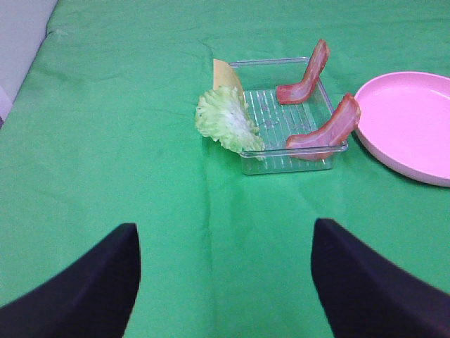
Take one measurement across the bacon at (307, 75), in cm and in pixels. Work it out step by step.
Real size ≈ 10.2 cm
Edge pixels: (282, 104), (329, 51)
Apparent size = √((329 − 282)² + (104 − 51)²) = 71 px
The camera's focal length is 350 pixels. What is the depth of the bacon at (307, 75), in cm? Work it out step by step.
Distance from the camera = focal length × real size / apparent size = 350 × 10.2 / 71 = 50.3 cm
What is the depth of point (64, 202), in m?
0.425
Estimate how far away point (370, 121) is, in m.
0.501
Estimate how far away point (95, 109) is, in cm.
53.6
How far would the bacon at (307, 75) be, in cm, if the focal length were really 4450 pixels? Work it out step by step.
Distance from the camera = focal length × real size / apparent size = 4450 × 10.2 / 71 = 639.3 cm
